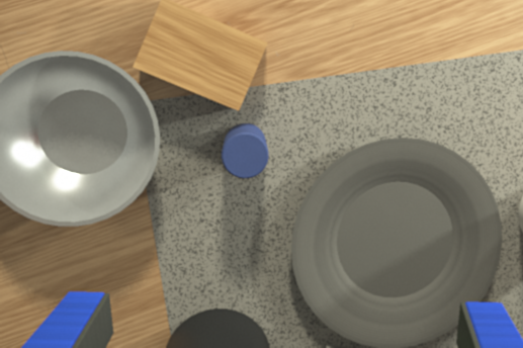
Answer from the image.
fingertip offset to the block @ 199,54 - 7.7 centimetres to the left, then 0.7 centimetres up, then 25.9 centimetres forward
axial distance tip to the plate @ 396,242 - 27.2 centimetres
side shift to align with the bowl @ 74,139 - 16.8 centimetres to the left
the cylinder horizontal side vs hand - left
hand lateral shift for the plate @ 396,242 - 6.0 centimetres to the right
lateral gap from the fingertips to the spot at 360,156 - 3.2 centimetres to the right
